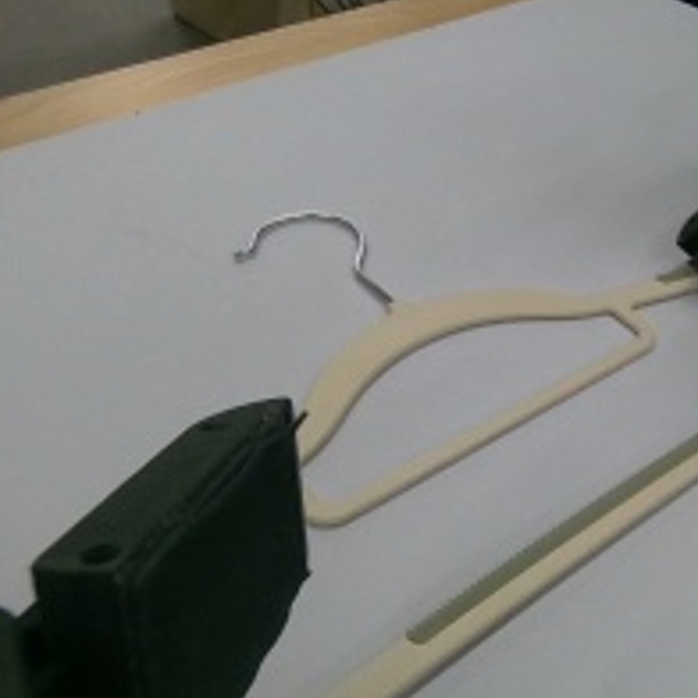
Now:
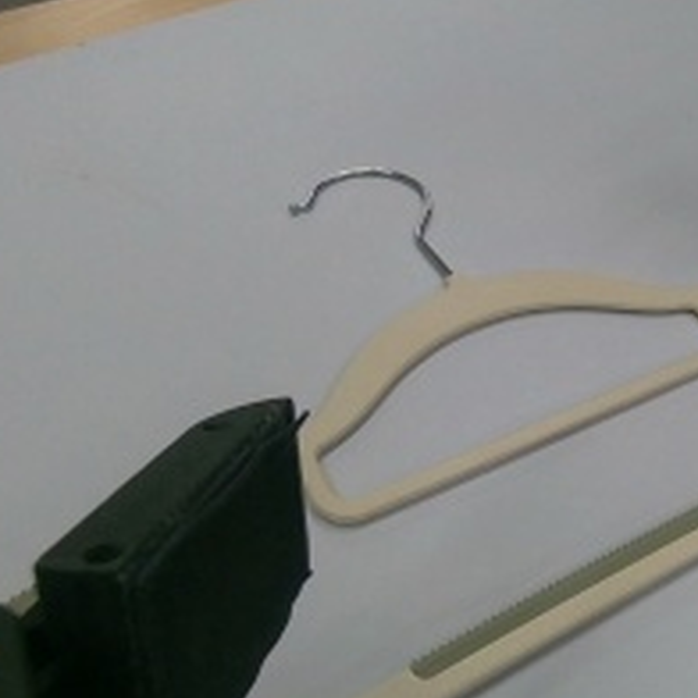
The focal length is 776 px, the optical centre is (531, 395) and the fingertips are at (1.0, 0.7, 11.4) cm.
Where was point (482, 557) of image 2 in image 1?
[455, 546]
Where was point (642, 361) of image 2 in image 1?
[572, 359]
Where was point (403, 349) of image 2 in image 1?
[360, 369]
